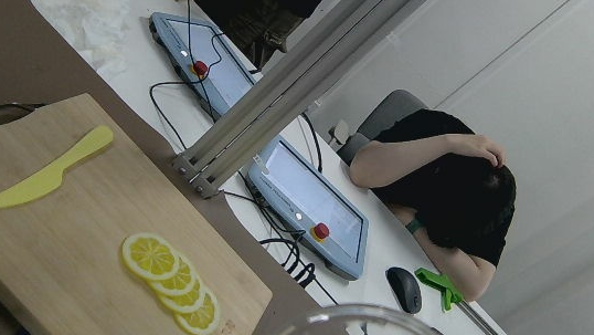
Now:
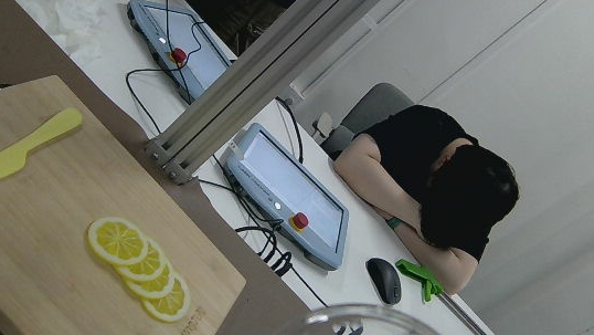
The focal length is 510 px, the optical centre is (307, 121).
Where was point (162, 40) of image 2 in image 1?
[184, 53]
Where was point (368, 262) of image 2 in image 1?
[388, 271]
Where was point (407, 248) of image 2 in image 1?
[428, 256]
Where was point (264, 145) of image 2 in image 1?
[284, 155]
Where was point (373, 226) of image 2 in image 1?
[392, 234]
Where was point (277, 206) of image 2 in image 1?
[298, 216]
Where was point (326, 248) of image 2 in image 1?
[346, 257]
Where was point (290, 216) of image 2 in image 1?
[311, 226]
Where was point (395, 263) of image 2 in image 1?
[415, 272]
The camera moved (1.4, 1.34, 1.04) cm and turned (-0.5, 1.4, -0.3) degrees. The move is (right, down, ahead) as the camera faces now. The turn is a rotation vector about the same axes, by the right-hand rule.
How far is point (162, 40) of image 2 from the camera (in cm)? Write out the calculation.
Same point in image 1: (184, 53)
Lens distortion: small
Corrected for the turn = (184, 53) rotated by (0.5, -1.4, 0.3) degrees = (171, 47)
Parallax in x = 171 - 162 = 9 px, too small to triangulate
Depth ≈ 102.1 cm
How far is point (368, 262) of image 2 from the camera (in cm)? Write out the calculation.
Same point in image 1: (388, 271)
Lens distortion: small
Corrected for the turn = (388, 271) rotated by (0.5, -1.4, 0.3) degrees = (374, 266)
Parallax in x = 374 - 368 = 6 px, too small to triangulate
Depth ≈ 111.5 cm
